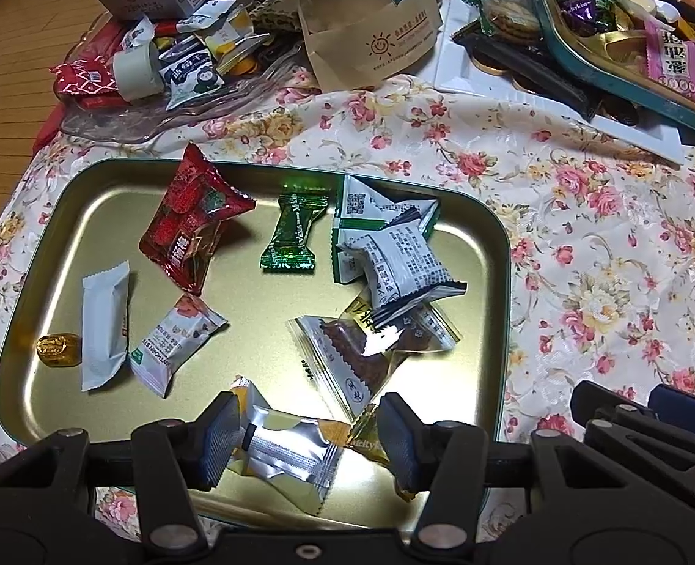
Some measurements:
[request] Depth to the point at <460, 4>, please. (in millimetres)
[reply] I'd say 379 millimetres.
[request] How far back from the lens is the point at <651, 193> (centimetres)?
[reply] It's 29.7 centimetres away.
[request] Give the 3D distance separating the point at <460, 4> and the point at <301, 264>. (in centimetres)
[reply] That's roughly 31.5 centimetres.
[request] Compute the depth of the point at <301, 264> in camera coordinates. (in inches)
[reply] 10.8 inches or so.
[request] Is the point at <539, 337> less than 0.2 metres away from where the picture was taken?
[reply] no
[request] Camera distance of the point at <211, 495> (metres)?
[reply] 0.226 metres, roughly.
